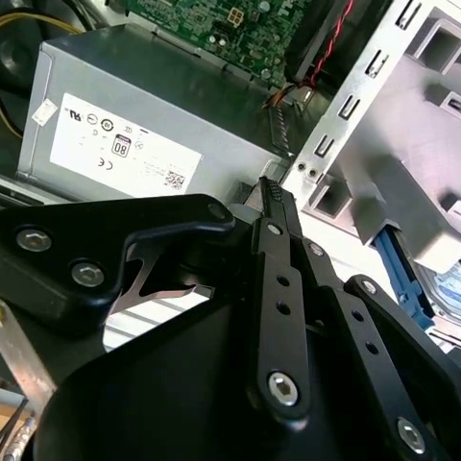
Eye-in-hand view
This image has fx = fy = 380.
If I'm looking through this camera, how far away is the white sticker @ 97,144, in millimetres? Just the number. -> 210
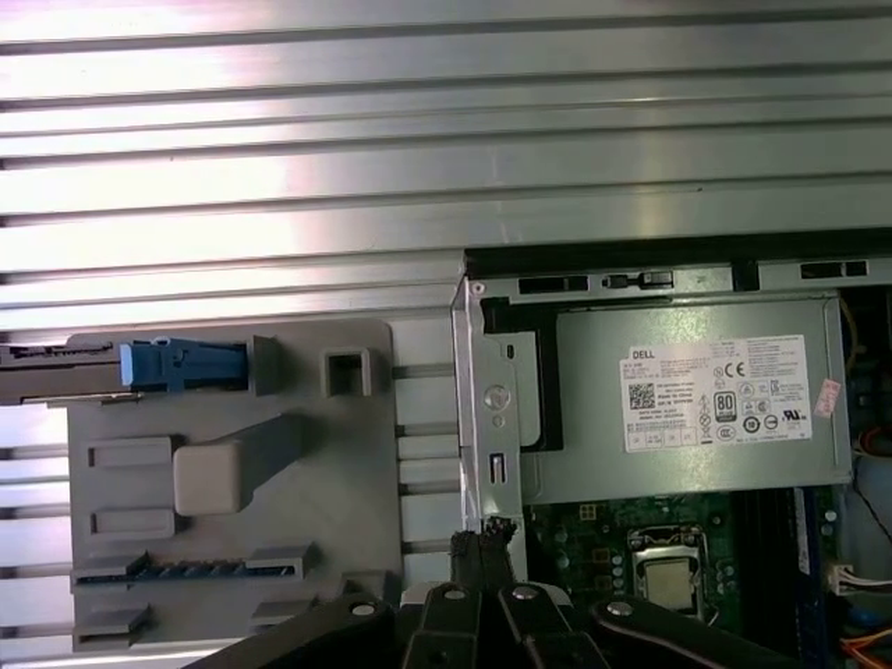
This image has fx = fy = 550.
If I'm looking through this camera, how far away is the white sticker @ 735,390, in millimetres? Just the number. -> 223
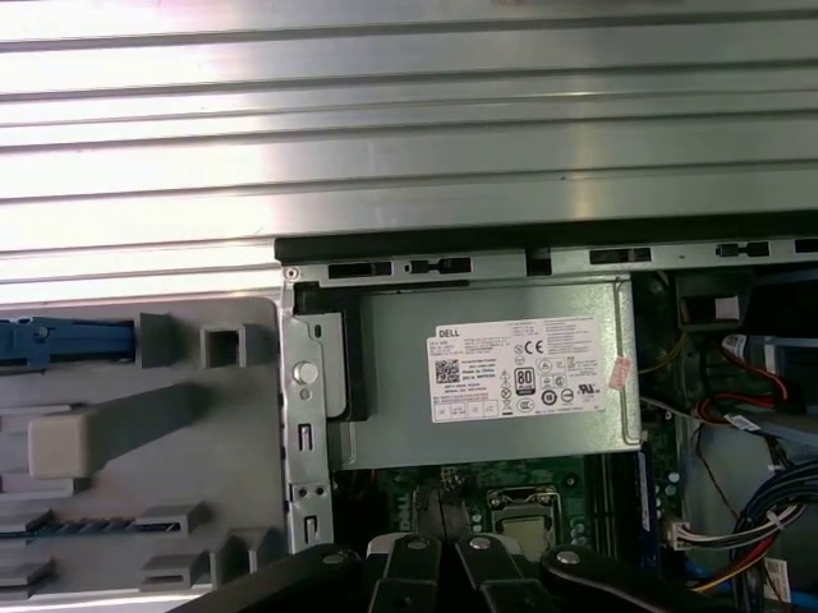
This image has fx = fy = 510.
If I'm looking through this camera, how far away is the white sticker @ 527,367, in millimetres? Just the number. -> 224
